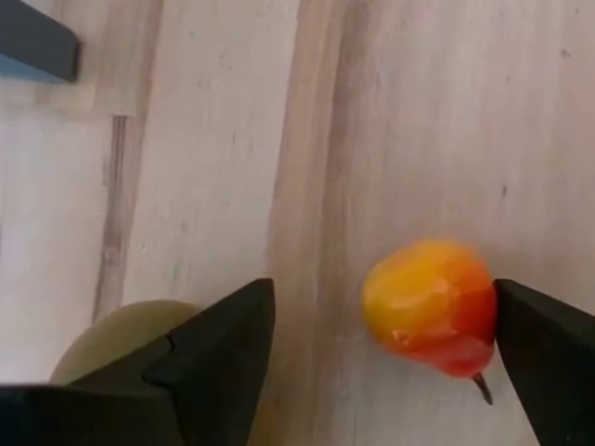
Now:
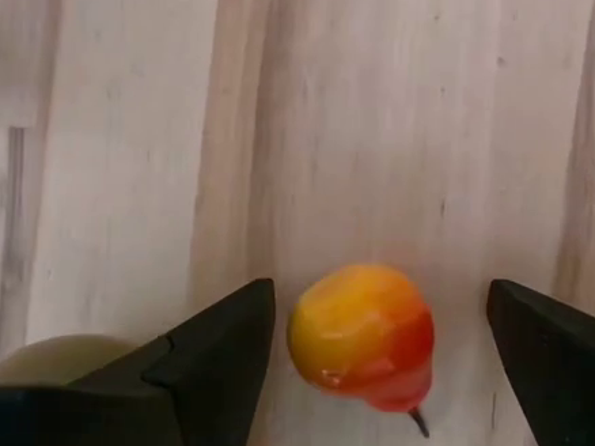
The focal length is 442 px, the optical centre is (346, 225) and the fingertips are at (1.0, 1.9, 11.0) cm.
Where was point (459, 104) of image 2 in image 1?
[523, 93]
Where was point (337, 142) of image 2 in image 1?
[407, 128]
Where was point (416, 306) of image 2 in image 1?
[480, 275]
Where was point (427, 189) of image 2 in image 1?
[490, 175]
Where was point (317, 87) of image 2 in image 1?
[389, 77]
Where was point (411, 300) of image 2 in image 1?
[476, 270]
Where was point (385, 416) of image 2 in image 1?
[450, 380]
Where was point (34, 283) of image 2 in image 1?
[129, 255]
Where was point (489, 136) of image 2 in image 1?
[551, 124]
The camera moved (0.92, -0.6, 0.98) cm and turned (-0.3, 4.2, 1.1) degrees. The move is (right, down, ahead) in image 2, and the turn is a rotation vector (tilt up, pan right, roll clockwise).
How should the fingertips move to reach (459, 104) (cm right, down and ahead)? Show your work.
In image 1: (523, 93)
Lens distortion: small
Corrected for the turn = (523, 93) rotated by (0.3, -4.2, -1.1) degrees = (484, 91)
Shift in x = 484 - 459 = 25 px
Pixels from centre = 484 - 346 = 138 px
Depth = (focal length * move right - pixels from centre * move ahead) / shift = (442 * 0.92 - 138 * 0.98) / 25 = (406.64 - 135.24) / 25 = 271.4 / 25 = 10.9 cm
Right of the camera = (x - centre x) * depth / focal length = (459 - 346) * 10.9 / 442 = 2.8 cm
Down from the camera = (y - centre y) * depth / focal length = (104 - 225) * 10.9 / 442 = -3.0 cm
From the fingertips = (right, down, depth) - fingertips = (2.8, -3.0, 10.9) - (1.0, 1.9, 11.0) = (1.8, -4.9, -0.1) cm
Between the fingers? no
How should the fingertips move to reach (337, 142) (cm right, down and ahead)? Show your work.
In image 1: (407, 128)
Lens distortion: small
Corrected for the turn = (407, 128) rotated by (0.3, -4.2, -1.1) degrees = (372, 125)
Shift in x = 372 - 337 = 35 px
Pixels from centre = 372 - 346 = 26 px
Depth = (focal length * move right - pixels from centre * move ahead) / shift = (442 * 0.92 - 26 * 0.98) / 35 = (406.64 - 25.48) / 35 = 381.16 / 35 = 10.9 cm
Right of the camera = (x - centre x) * depth / focal length = (337 - 346) * 10.9 / 442 = -0.2 cm
Down from the camera = (y - centre y) * depth / focal length = (142 - 225) * 10.9 / 442 = -2.0 cm
From the fingertips = (right, down, depth) - fingertips = (-0.2, -2.0, 10.9) - (1.0, 1.9, 11.0) = (-1.2, -3.9, -0.1) cm
Between the fingers? no
